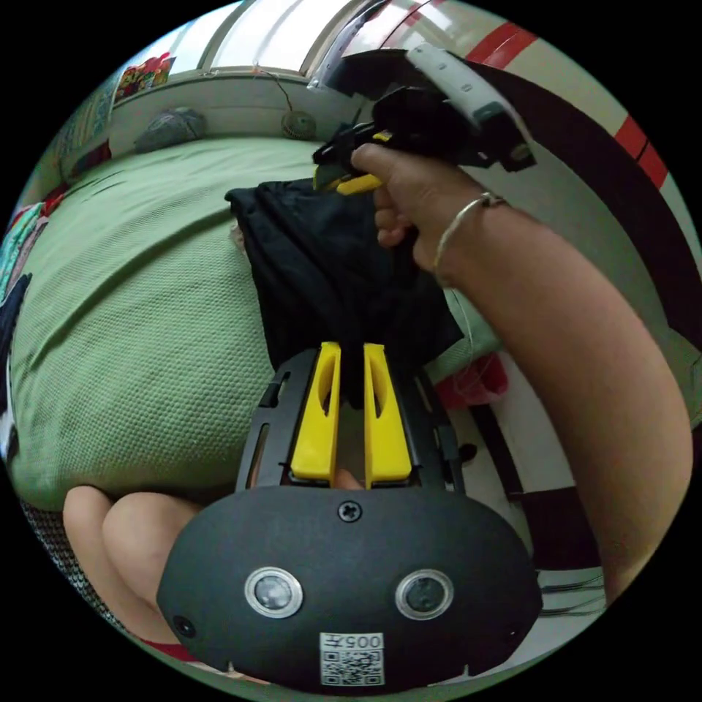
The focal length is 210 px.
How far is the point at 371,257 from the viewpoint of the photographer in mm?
303

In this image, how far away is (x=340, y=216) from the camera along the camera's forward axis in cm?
31.2

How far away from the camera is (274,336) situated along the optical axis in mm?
267
